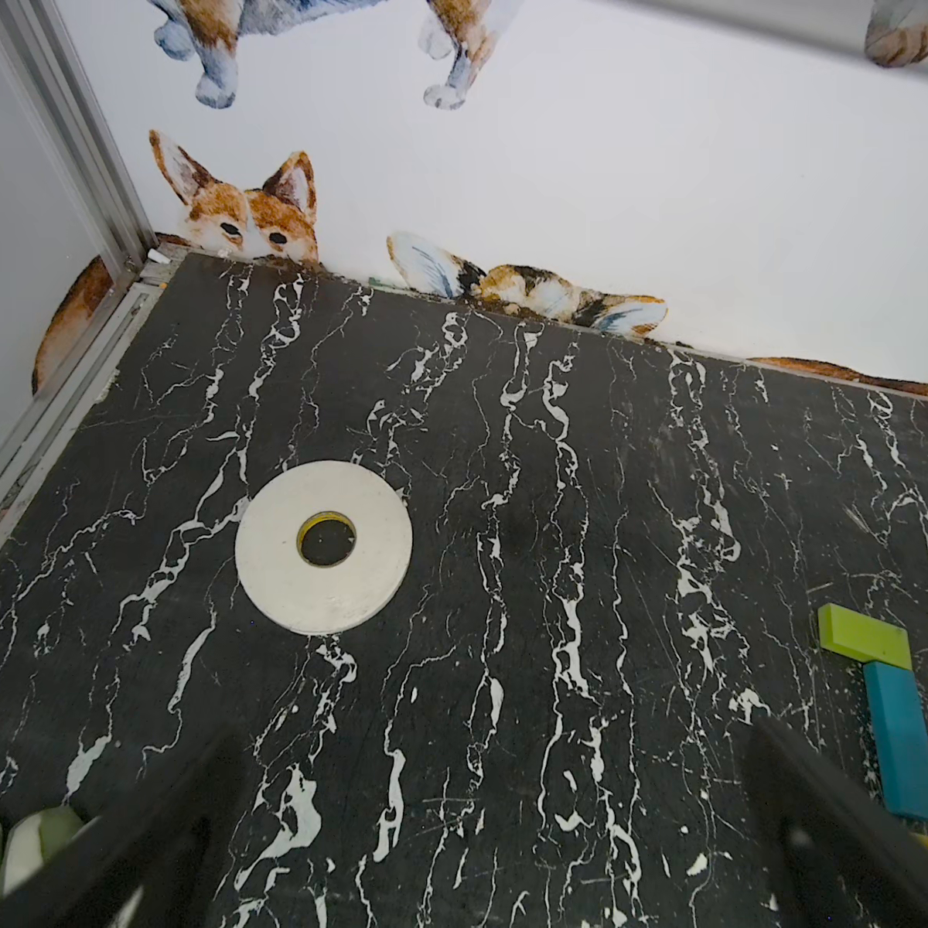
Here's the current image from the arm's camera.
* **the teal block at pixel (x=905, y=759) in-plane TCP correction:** 27.1 cm right and 23.4 cm down
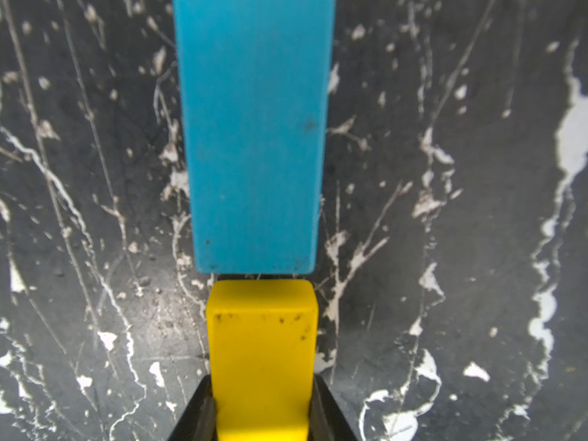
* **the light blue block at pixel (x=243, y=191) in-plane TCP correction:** 0.6 cm left and 7.0 cm up
